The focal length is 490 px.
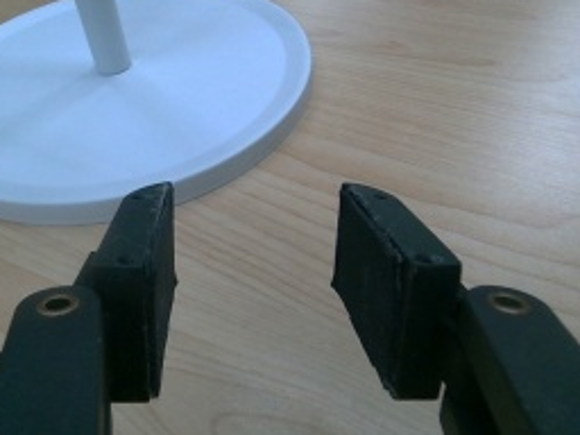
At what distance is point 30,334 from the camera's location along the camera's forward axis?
60 millimetres

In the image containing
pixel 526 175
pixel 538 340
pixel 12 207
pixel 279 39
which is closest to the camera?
pixel 538 340

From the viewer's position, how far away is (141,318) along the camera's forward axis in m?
0.073

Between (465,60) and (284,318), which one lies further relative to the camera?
(465,60)

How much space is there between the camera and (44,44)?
0.893 feet

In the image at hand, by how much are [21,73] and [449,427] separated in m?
0.267

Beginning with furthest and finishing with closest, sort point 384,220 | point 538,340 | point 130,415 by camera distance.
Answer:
point 130,415, point 384,220, point 538,340

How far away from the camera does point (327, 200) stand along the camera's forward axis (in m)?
0.199

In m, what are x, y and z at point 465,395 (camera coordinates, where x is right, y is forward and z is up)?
(0.025, 0.075, -0.026)

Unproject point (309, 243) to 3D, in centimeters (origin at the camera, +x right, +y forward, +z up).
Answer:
(0.6, 18.4, -1.0)

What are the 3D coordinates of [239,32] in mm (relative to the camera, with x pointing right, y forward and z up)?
(-29, 271, 103)

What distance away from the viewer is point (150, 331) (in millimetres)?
74

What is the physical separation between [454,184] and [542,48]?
12.2 cm

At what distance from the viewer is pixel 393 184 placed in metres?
0.205

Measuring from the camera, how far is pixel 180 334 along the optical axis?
0.518 feet

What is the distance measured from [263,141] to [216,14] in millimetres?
121

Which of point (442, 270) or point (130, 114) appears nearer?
point (442, 270)

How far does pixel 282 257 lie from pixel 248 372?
45mm

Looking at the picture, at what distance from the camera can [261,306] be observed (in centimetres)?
16.5

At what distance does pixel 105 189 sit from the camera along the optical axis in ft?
0.616

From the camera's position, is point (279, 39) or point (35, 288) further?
point (279, 39)

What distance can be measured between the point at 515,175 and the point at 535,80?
0.241ft

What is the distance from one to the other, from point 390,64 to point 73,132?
165 mm
